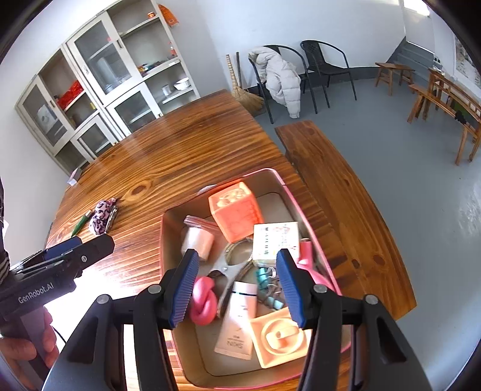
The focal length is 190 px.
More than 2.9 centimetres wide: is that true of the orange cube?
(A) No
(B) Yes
B
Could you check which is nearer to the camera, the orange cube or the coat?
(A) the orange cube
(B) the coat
A
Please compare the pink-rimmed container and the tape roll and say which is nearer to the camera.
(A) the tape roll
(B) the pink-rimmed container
A
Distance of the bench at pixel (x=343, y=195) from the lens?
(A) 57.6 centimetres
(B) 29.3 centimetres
A
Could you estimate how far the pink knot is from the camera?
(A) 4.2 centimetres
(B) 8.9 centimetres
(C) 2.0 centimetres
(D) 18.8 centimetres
D
